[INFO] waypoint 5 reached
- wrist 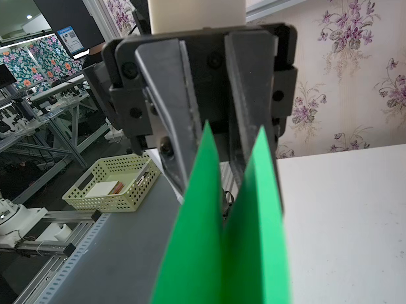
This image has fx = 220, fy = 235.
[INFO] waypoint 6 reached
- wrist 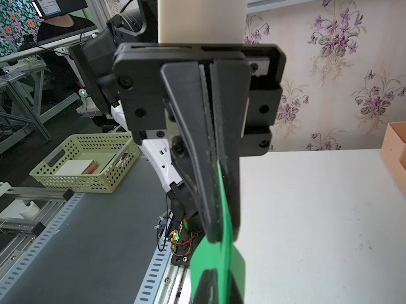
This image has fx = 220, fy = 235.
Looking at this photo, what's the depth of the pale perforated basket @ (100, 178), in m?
0.678 m
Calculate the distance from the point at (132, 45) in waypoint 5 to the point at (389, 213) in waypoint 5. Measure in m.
0.537 m
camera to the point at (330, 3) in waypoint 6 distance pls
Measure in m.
0.493 m
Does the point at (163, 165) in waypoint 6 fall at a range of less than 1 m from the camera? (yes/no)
Yes
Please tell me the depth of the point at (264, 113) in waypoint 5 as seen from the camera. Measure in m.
0.081 m
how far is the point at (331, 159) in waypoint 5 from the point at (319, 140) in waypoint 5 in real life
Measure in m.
0.084 m
